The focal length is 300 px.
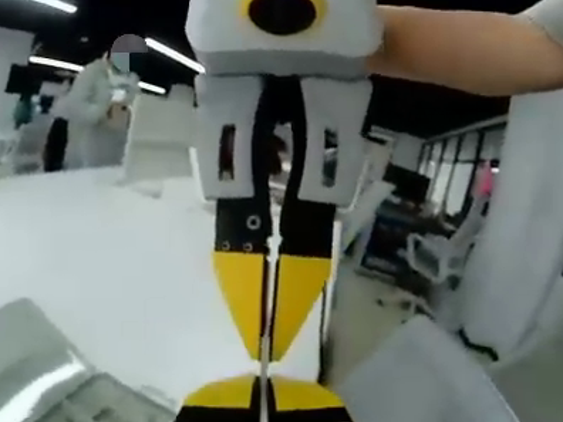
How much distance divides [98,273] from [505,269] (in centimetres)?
248.1

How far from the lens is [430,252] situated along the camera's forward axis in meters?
2.343

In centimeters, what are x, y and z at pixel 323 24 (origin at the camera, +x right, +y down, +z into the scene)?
(1.6, -6.8, 9.4)

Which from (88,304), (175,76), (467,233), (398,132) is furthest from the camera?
(398,132)

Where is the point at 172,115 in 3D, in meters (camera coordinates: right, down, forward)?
(-0.485, -0.447, 1.275)

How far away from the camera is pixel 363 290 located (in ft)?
9.149

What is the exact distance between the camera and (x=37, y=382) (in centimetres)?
16.2

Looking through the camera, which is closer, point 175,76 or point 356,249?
point 356,249

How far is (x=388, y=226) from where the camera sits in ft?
9.764

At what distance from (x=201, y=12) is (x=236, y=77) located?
0.136 feet

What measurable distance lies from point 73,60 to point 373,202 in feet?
15.654

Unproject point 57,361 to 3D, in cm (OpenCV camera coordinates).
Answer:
(-20.4, 13.2, 19.3)

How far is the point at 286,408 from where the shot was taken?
77 millimetres

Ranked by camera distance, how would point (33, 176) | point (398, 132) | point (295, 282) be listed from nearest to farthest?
point (295, 282)
point (33, 176)
point (398, 132)

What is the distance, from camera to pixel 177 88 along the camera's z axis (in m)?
4.643

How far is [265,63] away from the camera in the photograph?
118 mm

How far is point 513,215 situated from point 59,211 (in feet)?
9.117

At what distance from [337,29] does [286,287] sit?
10.1 centimetres

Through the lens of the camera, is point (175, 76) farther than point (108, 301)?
Yes

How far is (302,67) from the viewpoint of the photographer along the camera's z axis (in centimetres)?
12.0

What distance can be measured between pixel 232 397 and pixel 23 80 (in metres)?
4.098

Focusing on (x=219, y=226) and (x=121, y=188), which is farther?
(x=121, y=188)

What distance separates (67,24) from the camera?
3.099 m
